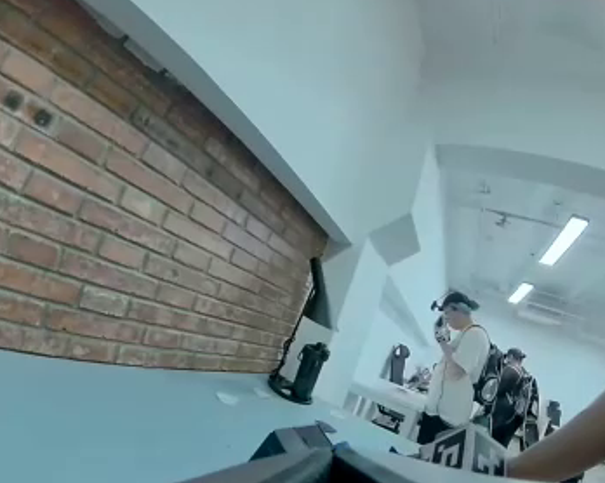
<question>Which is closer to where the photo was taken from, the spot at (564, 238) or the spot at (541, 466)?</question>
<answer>The spot at (541, 466) is closest.</answer>
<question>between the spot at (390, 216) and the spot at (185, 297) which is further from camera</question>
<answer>The spot at (390, 216) is farther.</answer>
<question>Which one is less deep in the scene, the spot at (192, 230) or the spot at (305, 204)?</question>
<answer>I'd say the spot at (192, 230).</answer>
